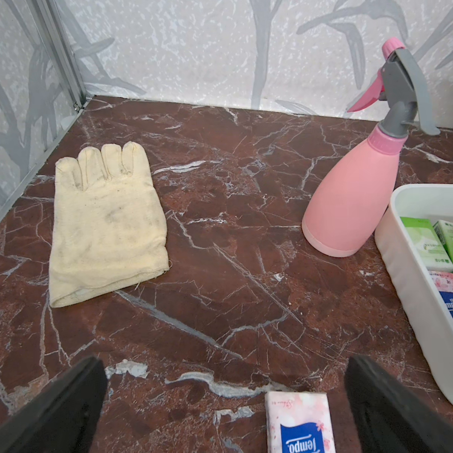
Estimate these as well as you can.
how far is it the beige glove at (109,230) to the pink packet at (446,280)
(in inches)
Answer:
15.9 inches
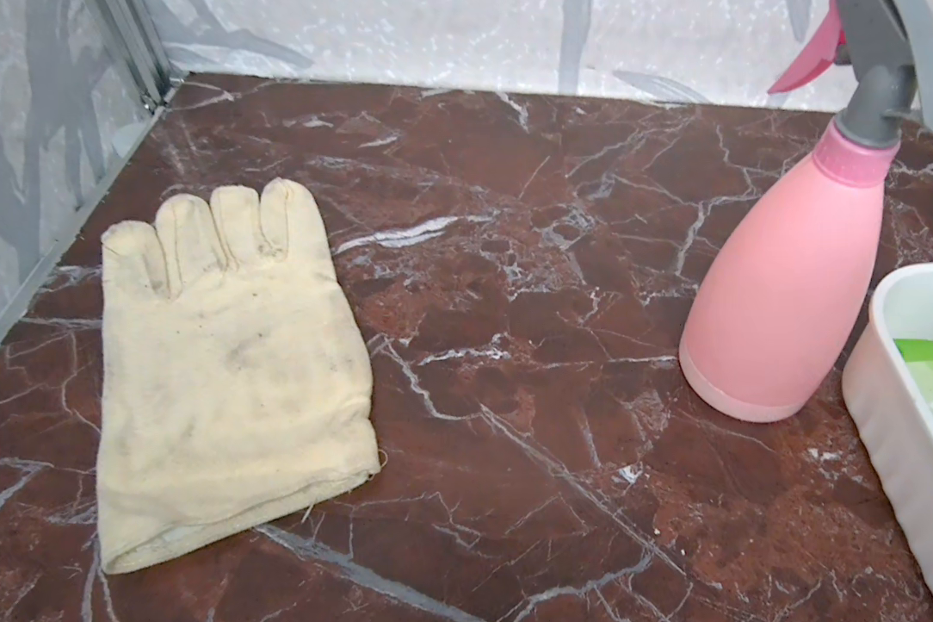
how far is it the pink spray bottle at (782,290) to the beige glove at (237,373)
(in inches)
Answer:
11.6 inches
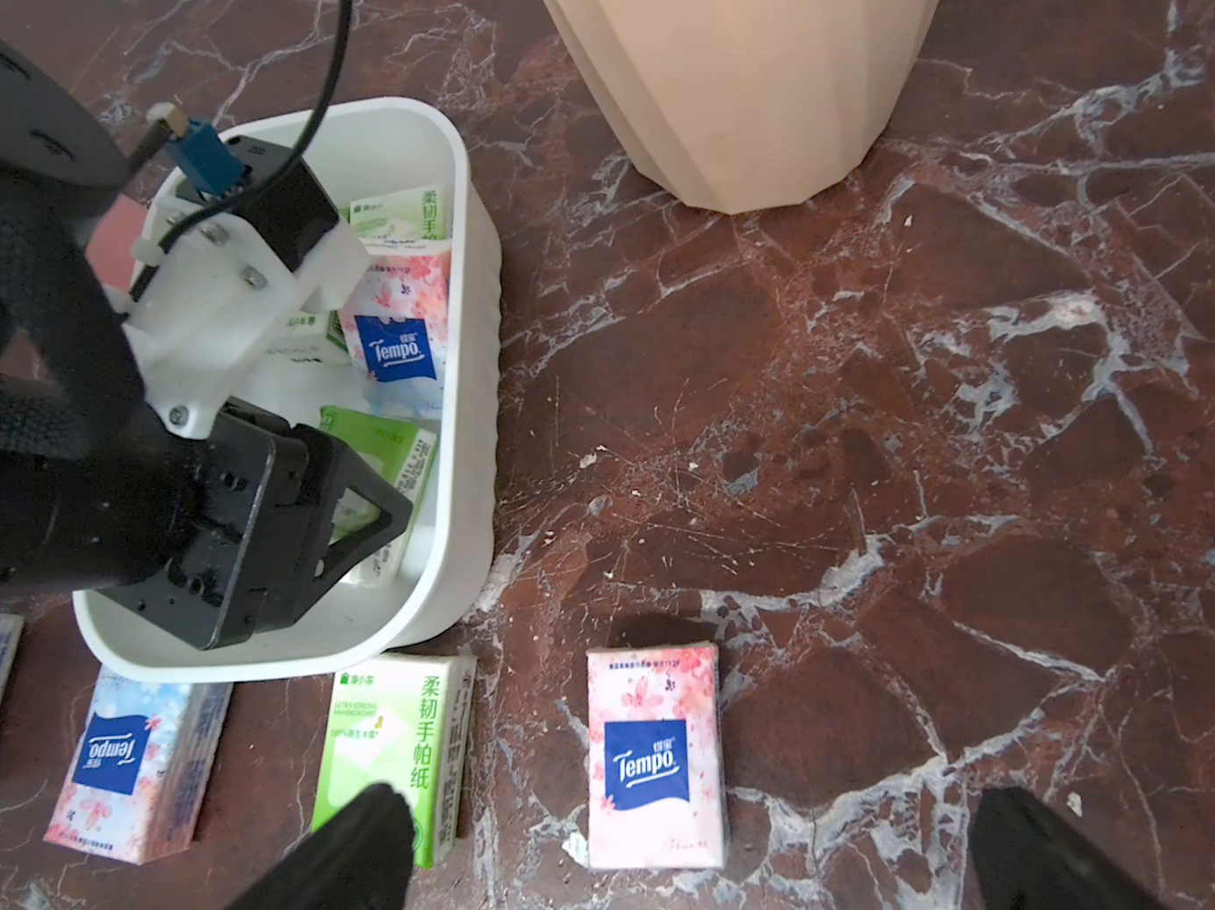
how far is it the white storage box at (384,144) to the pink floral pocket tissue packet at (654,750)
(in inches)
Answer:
11.7 inches
